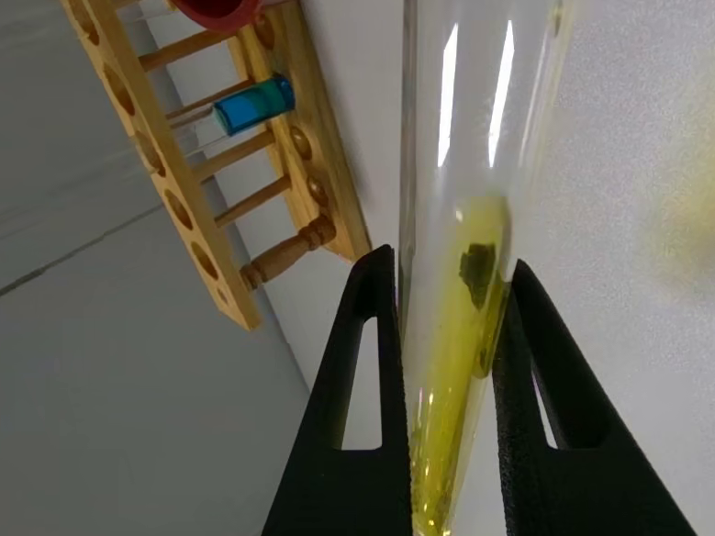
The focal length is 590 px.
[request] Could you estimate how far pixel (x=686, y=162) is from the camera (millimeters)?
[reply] Around 164 millimetres
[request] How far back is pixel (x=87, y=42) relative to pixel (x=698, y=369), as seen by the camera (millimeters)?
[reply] Around 52 millimetres
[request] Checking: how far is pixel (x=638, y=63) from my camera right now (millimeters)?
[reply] Around 161 millimetres
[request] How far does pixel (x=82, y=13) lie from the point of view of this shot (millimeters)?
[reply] Around 235 millimetres
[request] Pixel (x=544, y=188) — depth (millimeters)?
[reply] Around 215 millimetres
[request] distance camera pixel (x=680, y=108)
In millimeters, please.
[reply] Around 157 millimetres
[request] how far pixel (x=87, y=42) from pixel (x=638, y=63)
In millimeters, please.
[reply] Around 212 millimetres
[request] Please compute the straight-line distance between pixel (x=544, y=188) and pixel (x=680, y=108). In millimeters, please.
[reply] Around 62 millimetres
